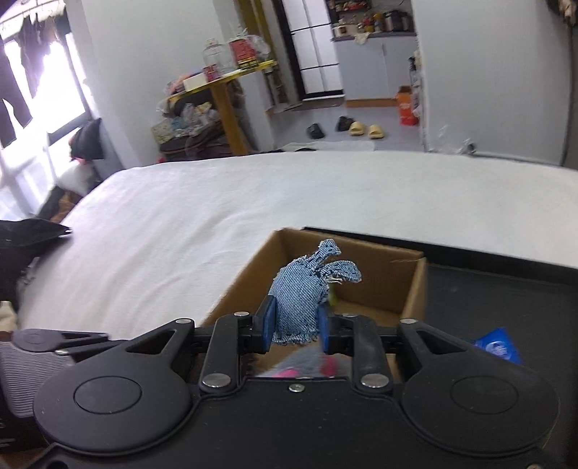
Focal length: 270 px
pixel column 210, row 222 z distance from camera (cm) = 56
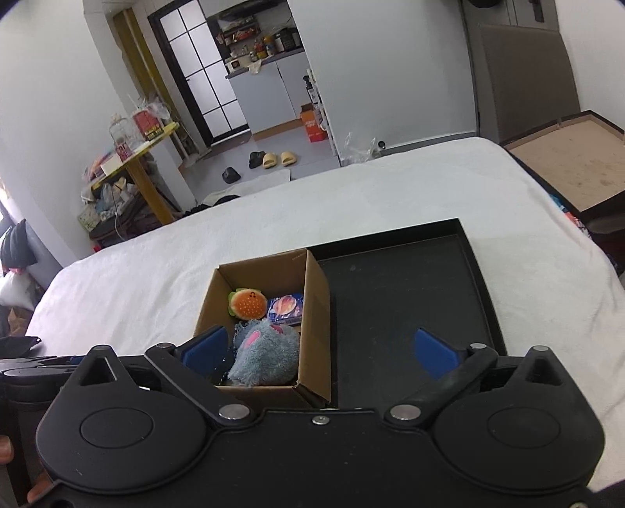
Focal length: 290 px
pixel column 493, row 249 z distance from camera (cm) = 42
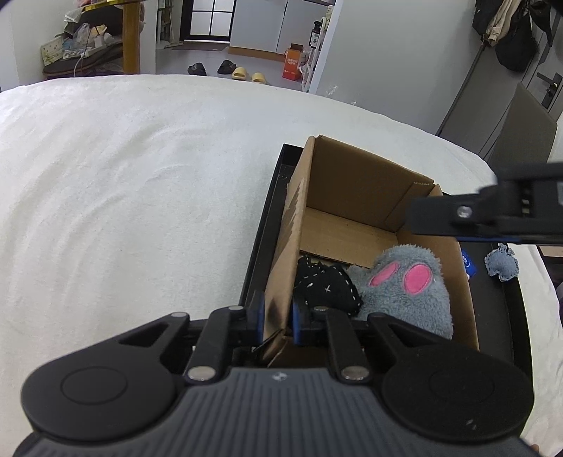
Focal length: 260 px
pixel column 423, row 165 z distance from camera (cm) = 50
